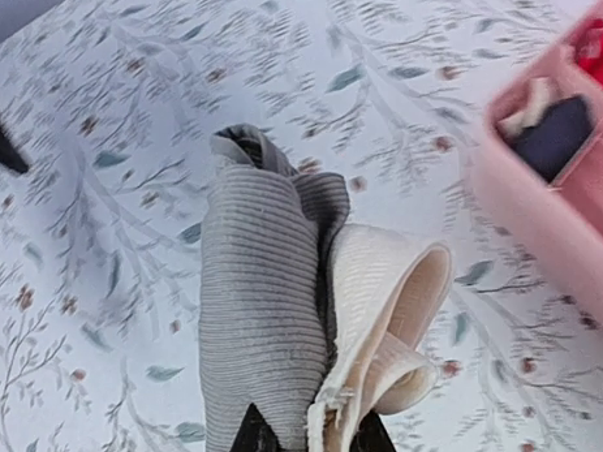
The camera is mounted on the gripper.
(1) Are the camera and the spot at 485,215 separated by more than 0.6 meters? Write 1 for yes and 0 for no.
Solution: 0
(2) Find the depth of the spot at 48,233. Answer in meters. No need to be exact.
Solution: Close to 0.33 meters.
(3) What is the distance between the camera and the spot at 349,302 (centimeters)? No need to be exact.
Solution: I'd say 9 centimeters.
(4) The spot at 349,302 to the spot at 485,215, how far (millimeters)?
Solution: 240 millimeters or so.
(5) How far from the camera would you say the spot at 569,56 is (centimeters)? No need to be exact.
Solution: The spot at 569,56 sits about 26 centimeters away.
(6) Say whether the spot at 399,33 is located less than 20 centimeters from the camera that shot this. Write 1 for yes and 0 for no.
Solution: 0
